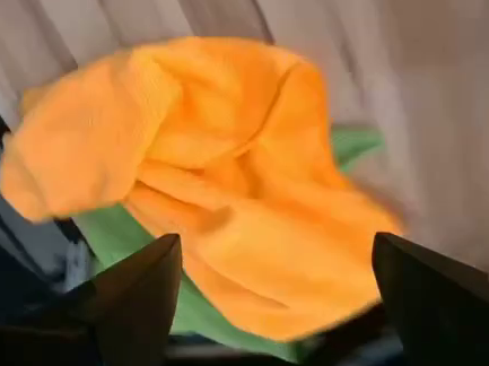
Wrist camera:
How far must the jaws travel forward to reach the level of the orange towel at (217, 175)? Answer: Something like 0.109 m.
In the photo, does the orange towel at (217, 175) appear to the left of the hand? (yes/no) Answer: yes
